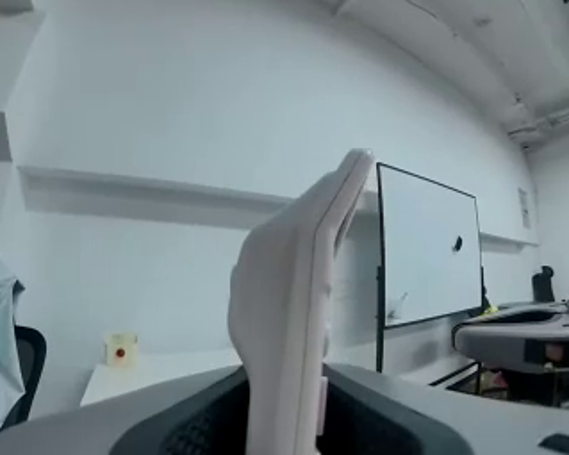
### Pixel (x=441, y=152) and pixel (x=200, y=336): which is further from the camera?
Pixel (x=441, y=152) is further.

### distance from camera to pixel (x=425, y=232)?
1.55 m from the camera.

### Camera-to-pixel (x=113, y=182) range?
Approximately 1.09 m.

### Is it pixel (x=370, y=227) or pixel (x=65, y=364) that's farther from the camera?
Pixel (x=370, y=227), by depth.

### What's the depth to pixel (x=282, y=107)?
About 1.41 m from the camera.

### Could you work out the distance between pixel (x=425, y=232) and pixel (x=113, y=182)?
It's about 1.72 m.

